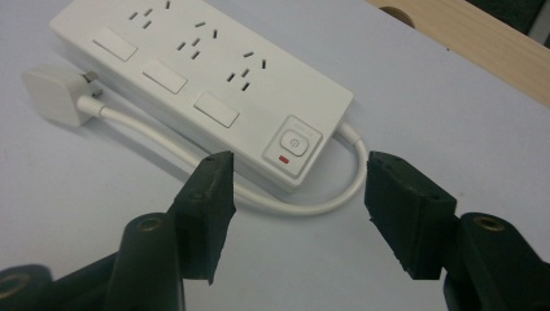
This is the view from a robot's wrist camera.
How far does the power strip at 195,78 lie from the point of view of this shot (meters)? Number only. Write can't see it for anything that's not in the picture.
0.199
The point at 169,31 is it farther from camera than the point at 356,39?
No
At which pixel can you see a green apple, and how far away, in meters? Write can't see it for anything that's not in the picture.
can't see it
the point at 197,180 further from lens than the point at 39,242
No
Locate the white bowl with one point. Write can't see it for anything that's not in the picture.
can't see it
